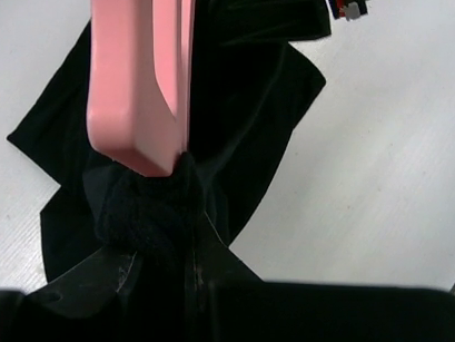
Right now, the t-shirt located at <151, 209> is 1.8 inches from the gripper tips.
